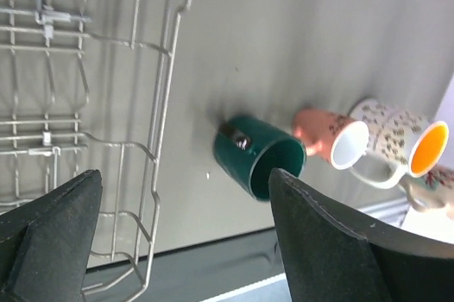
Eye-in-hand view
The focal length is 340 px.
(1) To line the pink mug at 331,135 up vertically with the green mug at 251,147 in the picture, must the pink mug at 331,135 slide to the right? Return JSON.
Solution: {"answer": "no"}
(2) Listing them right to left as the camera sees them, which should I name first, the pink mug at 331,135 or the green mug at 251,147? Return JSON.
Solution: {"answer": "the pink mug"}
